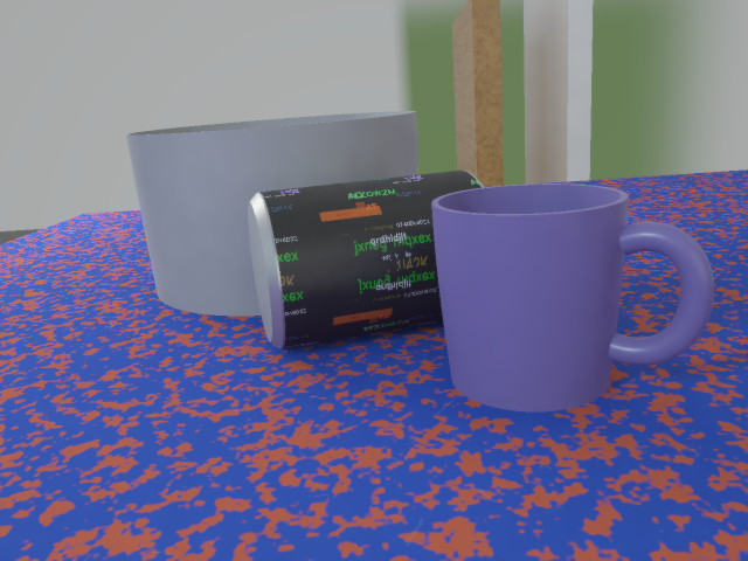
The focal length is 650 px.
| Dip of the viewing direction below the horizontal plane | 16 deg |
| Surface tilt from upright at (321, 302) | 12 deg |
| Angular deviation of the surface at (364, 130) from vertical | 1 deg |
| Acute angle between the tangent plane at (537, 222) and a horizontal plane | 89 deg |
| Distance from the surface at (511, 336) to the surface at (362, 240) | 8.5 centimetres |
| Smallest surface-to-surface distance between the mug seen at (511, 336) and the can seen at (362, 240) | 1.3 centimetres |
